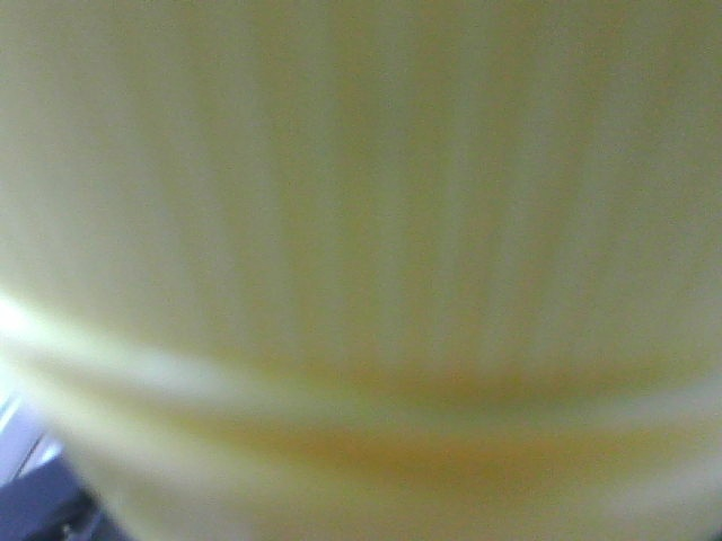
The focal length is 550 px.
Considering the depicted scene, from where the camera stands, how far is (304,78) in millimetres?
72

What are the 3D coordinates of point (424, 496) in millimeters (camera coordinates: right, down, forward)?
(11, 40, 94)

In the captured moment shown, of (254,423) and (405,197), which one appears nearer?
(405,197)

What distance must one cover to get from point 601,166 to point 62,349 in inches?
3.90

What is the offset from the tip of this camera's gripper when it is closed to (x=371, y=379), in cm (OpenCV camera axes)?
(-0.1, -1.1, -2.0)

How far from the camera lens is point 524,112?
0.232ft

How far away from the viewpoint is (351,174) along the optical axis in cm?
7.9

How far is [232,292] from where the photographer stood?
93mm

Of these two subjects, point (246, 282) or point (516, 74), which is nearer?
point (516, 74)

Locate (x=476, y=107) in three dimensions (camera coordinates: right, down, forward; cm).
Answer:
(1.5, -1.9, 7.1)

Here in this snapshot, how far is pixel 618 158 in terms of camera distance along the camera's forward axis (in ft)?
0.239

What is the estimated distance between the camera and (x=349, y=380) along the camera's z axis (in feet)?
0.319

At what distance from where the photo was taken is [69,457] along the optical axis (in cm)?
8.7

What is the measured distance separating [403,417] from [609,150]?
5.4 cm

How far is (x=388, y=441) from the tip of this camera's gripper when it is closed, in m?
0.021

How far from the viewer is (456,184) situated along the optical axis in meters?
0.077

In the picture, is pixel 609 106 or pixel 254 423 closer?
pixel 609 106

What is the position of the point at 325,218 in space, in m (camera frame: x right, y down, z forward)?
(-0.005, -0.006, 0.083)

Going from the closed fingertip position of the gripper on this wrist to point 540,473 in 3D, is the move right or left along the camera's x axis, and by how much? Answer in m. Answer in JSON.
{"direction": "right", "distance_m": 0.027}

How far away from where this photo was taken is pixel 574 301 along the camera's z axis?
0.085m

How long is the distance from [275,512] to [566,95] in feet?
0.266

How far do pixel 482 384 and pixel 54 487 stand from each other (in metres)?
0.065

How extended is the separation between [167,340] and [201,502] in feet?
0.095

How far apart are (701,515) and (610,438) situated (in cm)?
1.8
